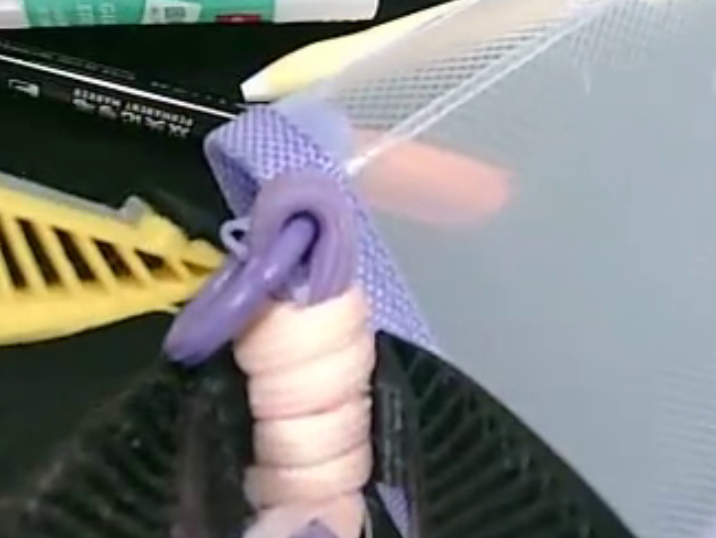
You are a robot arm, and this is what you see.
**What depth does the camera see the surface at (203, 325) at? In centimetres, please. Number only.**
8.7

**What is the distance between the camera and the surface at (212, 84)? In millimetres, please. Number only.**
215

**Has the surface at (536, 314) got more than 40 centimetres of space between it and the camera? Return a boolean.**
False

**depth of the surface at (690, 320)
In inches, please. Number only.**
7.2

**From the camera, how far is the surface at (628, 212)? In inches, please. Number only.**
6.9

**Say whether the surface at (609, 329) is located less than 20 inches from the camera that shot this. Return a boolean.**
True

